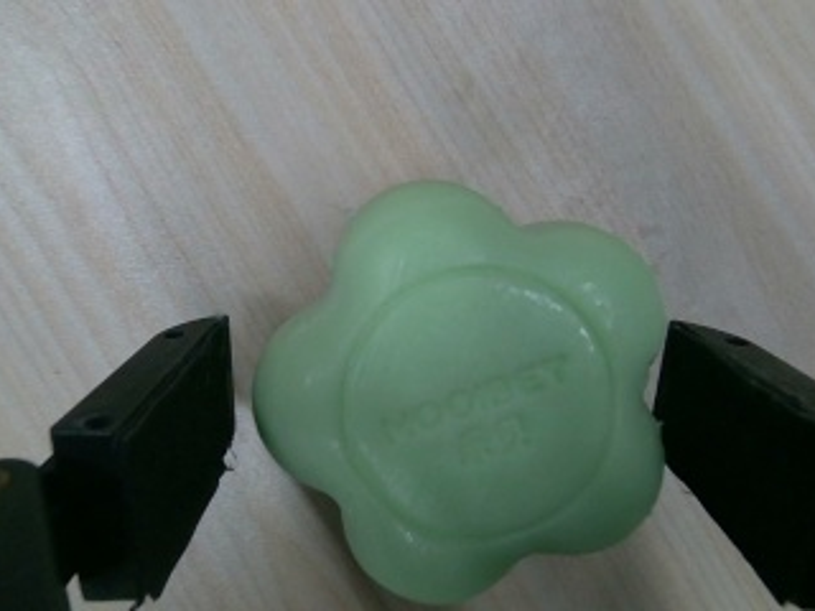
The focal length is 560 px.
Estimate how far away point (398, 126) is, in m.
0.109
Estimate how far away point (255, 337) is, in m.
0.111
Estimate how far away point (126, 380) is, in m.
0.069
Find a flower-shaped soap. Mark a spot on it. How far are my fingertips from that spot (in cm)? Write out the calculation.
Where the fingertips would meet: pixel (432, 337), depth ≈ 11.2 cm
Flower-shaped soap: pixel (452, 411), depth ≈ 7.7 cm
Ahead = object depth − fingertip depth = 7.7 − 11.2 = -3.5 cm
Right of the fingertips ≈ 0.0 cm
Down from the fingertips ≈ 0.8 cm
Distance = √(ahead² + right² + down²) = √((-3.5)² + 0.0² + 0.8²) = 3.6 cm
